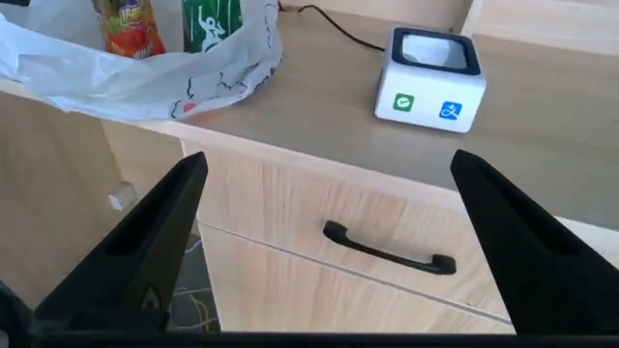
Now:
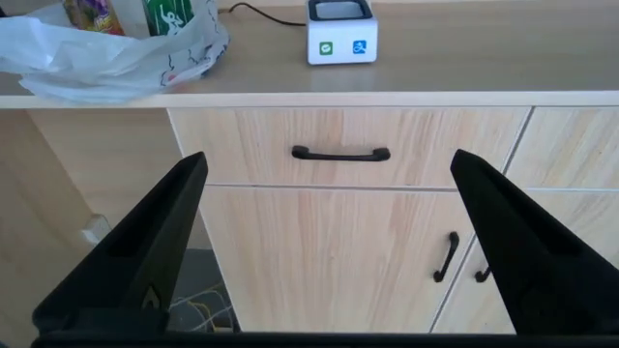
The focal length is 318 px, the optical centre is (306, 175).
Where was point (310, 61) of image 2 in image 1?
[378, 113]
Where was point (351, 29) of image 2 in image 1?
[445, 85]
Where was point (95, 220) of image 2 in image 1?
[123, 188]
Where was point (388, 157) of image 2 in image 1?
[452, 272]
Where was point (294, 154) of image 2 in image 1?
[325, 232]
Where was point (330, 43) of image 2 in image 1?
[410, 98]
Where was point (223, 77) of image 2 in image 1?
[263, 109]
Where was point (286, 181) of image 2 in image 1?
[309, 253]
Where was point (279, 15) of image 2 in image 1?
[354, 30]
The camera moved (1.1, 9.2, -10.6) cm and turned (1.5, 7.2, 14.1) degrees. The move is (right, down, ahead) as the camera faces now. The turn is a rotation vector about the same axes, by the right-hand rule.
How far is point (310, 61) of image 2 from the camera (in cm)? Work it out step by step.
Same point in image 1: (378, 113)
Lens distortion: small
With the camera's turn undone = (378, 113) rotated by (-1.5, -7.2, -14.1) degrees = (321, 112)
Disparity in y = 112 − 61 = 51 px
Pixels from centre = 112 − 175 = -63 px
Depth = (focal length × move down − pixels from centre × move ahead) ÷ disparity = (318 × 9.2 − (-63) × (-10.6)) ÷ 51 = (2925.6 − 667.8) ÷ 51 = 2257.8 ÷ 51 = 44.3 cm
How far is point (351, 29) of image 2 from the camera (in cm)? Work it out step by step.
Same point in image 1: (445, 85)
Lens distortion: small
With the camera's turn undone = (445, 85) rotated by (-1.5, -7.2, -14.1) degrees = (376, 72)
Disparity in y = 72 − 29 = 43 px
Pixels from centre = 72 − 175 = -103 px
Depth = (focal length × move down − pixels from centre × move ahead) ÷ disparity = (318 × 9.2 − (-103) × (-10.6)) ÷ 43 = (2925.6 − 1091.8) ÷ 43 = 1833.8 ÷ 43 = 42.6 cm
